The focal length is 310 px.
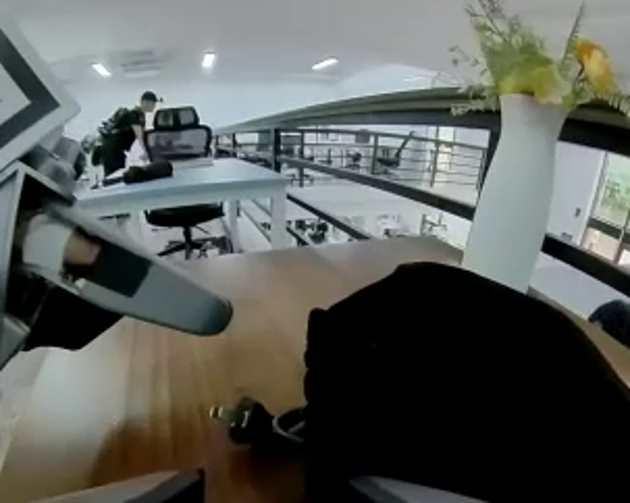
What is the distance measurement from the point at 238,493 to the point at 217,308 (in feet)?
0.35

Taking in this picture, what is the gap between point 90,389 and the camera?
0.19 m

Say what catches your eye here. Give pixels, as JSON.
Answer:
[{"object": "bag", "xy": [489, 383]}]

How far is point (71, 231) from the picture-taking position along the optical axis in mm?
115

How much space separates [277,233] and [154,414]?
1155 mm

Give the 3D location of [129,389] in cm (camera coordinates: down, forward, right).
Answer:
(10.3, 20.1, -14.3)

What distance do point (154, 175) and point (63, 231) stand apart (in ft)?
4.47

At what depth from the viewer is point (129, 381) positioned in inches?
8.26

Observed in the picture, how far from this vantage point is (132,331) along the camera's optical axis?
0.905ft

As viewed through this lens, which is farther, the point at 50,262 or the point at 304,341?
the point at 304,341

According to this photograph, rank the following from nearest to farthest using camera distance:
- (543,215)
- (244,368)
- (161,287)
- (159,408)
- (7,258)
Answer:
(7,258) < (161,287) < (159,408) < (244,368) < (543,215)

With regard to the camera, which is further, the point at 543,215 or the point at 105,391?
the point at 543,215

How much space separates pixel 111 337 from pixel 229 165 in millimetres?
1614

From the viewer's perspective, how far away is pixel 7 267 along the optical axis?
0.09m

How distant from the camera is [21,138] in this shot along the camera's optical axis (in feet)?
0.29

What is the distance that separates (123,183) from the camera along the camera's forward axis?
121.4 centimetres

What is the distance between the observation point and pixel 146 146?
2275 mm

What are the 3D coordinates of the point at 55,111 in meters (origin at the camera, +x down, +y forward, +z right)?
(-0.060, 0.097, -0.096)
